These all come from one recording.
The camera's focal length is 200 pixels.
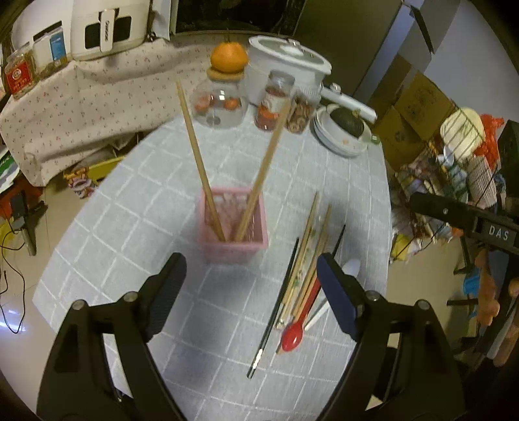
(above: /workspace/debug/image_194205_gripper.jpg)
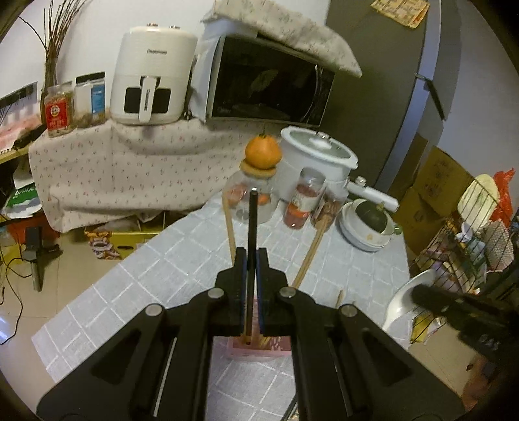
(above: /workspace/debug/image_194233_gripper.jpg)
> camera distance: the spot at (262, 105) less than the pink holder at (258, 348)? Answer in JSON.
{"value": false}
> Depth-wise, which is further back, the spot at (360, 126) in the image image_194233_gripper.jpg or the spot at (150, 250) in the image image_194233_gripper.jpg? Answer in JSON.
{"value": "spot at (360, 126) in the image image_194233_gripper.jpg"}
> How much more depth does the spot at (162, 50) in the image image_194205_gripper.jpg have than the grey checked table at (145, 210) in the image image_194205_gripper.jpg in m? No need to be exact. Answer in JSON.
{"value_m": 0.09}
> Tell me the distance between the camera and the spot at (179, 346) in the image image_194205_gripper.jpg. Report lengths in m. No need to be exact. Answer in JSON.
{"value_m": 0.21}
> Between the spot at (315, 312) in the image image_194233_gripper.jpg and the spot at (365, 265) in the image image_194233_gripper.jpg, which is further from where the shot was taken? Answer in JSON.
{"value": "spot at (365, 265) in the image image_194233_gripper.jpg"}
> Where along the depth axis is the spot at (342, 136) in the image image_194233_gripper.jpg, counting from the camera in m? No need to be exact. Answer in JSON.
{"value_m": 0.82}
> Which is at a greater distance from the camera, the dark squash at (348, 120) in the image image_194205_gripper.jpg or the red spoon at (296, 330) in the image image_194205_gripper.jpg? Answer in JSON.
{"value": "dark squash"}
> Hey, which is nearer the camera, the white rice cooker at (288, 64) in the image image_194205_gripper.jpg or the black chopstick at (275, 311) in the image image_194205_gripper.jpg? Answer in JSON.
{"value": "black chopstick"}
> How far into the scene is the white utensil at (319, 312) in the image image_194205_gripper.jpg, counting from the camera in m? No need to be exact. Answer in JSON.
{"value_m": 0.28}
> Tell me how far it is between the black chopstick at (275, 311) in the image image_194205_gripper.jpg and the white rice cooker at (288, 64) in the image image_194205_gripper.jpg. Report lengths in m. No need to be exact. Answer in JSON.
{"value_m": 0.50}
